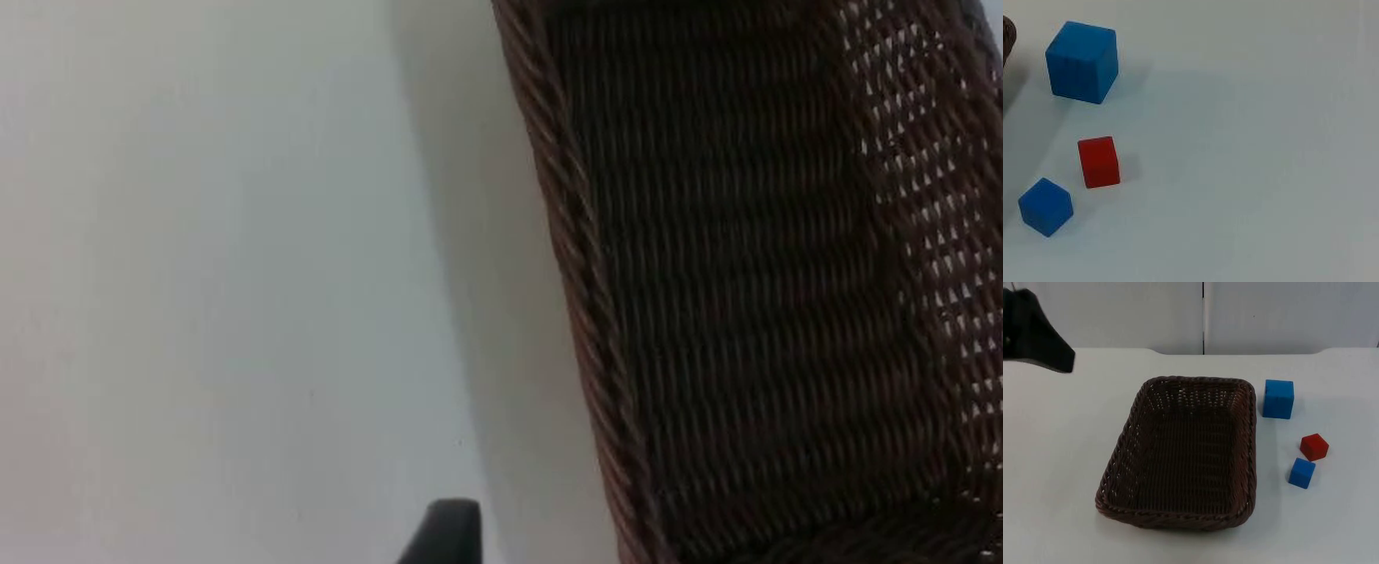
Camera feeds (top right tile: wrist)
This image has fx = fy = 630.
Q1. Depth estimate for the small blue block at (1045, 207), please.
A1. 18.8 inches

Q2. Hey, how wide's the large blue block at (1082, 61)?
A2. 2.9 inches

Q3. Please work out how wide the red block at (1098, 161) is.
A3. 1.1 inches

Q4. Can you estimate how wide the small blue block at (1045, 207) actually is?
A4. 1.6 inches

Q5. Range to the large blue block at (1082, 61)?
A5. 22.0 inches

